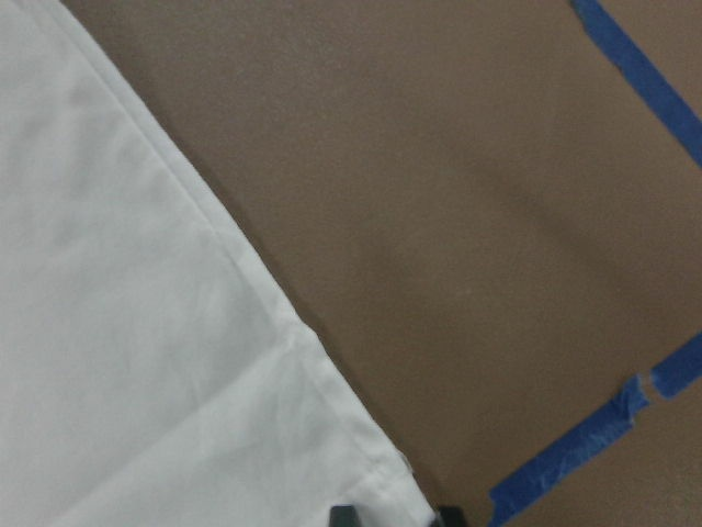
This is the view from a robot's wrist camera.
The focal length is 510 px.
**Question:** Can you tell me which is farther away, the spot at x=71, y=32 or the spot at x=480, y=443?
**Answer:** the spot at x=71, y=32

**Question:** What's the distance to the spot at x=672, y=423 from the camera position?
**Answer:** around 151 millimeters

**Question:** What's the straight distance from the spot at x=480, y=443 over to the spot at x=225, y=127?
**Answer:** around 131 millimeters

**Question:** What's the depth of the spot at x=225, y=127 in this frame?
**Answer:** around 172 millimeters

